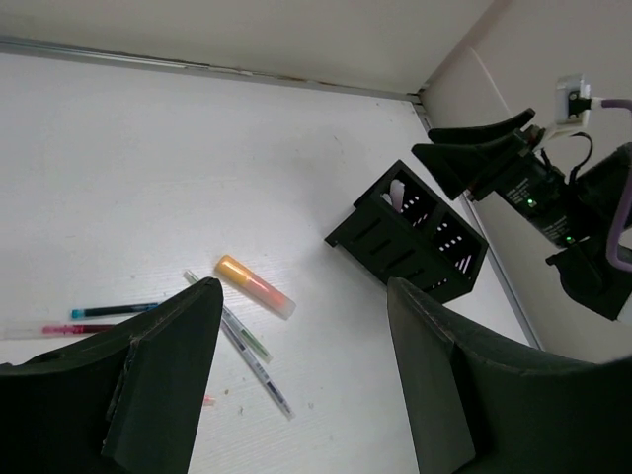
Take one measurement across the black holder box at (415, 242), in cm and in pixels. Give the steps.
True size ≈ 14.6 cm
Opposite edges: (381, 279), (449, 207)
Apparent size = √((449 − 381)² + (279 − 207)²) = 99 px
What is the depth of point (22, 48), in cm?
50.9
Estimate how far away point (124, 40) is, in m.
0.57
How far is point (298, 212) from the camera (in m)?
0.60
